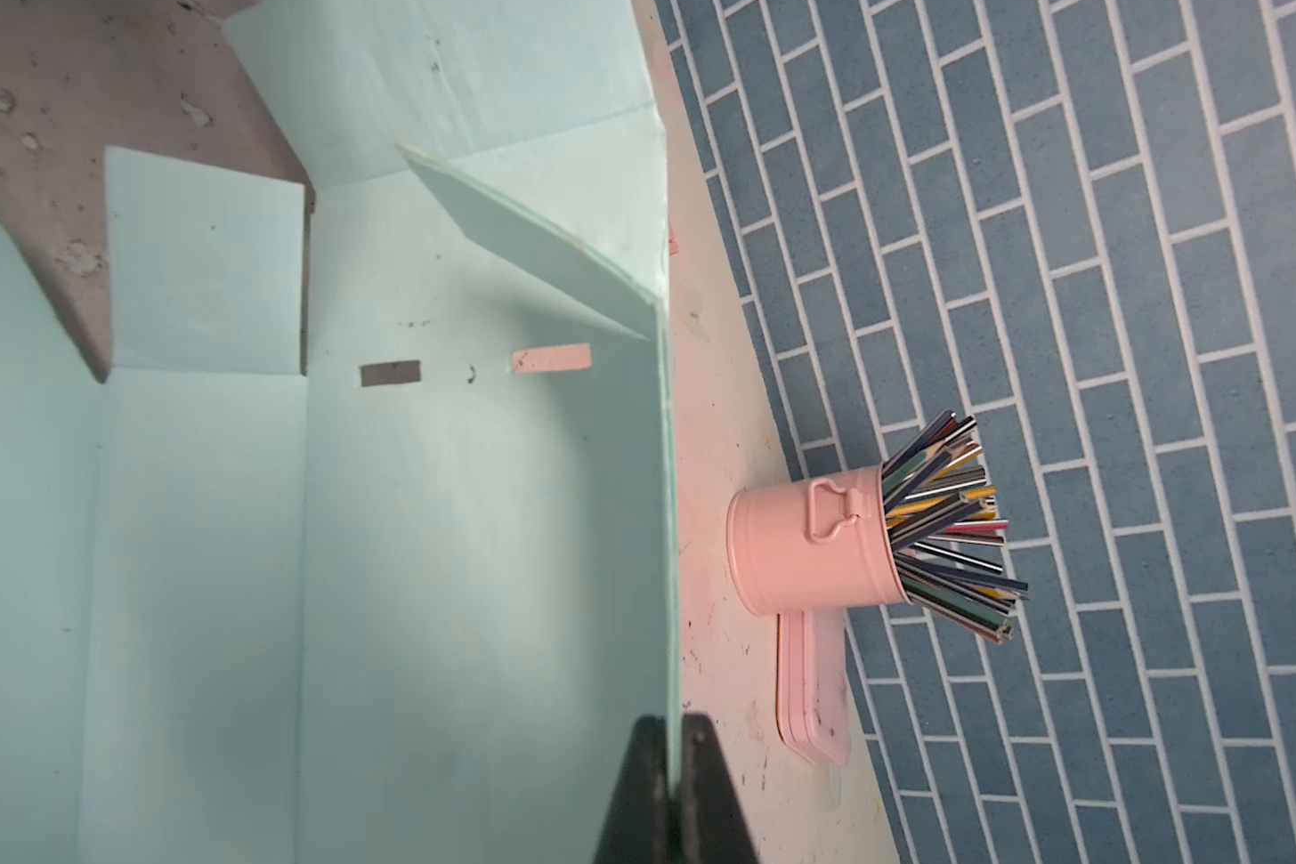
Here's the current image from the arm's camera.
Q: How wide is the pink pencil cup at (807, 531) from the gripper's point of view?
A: 11.2 centimetres
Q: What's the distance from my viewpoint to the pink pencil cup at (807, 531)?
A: 41.9 centimetres
